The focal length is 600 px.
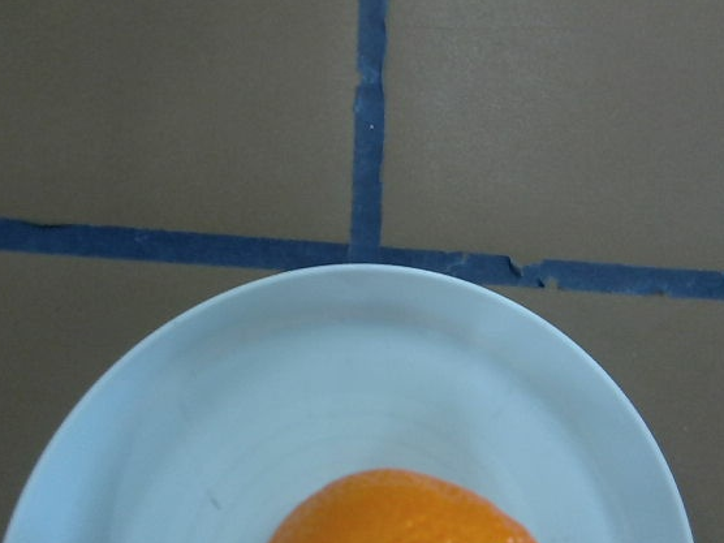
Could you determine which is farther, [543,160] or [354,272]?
[543,160]

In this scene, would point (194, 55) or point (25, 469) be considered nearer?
point (25, 469)

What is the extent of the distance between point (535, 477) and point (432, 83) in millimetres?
128

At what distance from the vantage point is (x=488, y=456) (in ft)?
0.592

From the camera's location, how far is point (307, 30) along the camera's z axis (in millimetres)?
198

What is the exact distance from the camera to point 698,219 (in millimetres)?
205

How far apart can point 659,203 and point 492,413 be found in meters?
0.091

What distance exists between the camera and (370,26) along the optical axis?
20.0 centimetres

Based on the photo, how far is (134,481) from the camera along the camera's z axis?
0.538 feet

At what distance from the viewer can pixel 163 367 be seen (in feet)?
0.540

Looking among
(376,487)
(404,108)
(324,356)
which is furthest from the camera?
(404,108)

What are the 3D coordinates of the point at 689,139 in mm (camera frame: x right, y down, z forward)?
(111, -45, 209)

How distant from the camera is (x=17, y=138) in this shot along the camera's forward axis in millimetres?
180

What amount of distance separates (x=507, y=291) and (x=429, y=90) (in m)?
0.070

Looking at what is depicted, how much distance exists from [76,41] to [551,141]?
15.5cm

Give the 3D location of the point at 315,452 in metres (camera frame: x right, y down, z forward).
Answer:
(-0.014, 0.053, 0.174)

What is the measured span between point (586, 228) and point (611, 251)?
0.037 ft

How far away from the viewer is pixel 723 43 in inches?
8.53

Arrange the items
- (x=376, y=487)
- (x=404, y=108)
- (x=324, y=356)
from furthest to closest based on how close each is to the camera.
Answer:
(x=404, y=108) > (x=324, y=356) > (x=376, y=487)

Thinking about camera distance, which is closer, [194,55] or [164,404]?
[164,404]

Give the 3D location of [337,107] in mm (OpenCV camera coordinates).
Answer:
(-8, -53, 195)

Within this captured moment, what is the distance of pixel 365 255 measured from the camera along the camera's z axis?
190 mm

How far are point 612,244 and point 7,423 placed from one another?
0.637 ft
